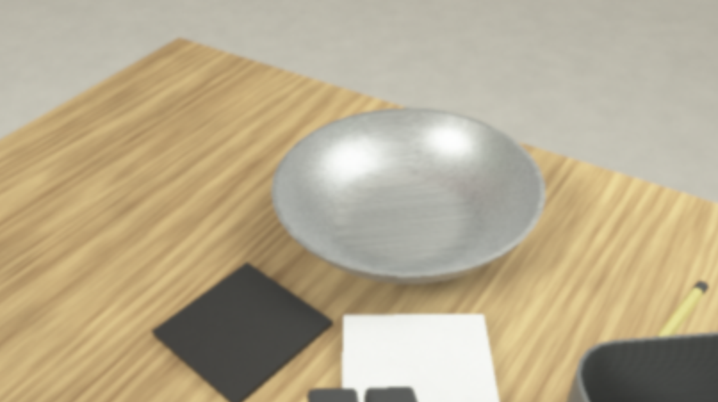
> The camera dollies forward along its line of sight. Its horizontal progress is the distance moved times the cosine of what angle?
~39 deg.
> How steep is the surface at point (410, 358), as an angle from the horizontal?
~0 deg.
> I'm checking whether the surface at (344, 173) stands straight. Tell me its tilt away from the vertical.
~55 deg.
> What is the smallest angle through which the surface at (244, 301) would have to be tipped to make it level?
~0 deg.
